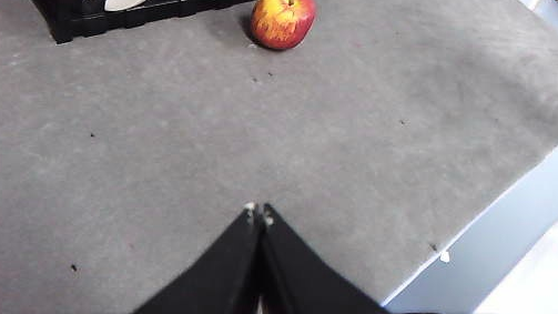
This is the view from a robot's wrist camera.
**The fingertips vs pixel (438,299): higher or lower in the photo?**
higher

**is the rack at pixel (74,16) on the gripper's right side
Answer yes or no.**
no

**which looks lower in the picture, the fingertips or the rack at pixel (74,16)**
the fingertips

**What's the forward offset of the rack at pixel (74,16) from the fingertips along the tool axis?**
0.39 m

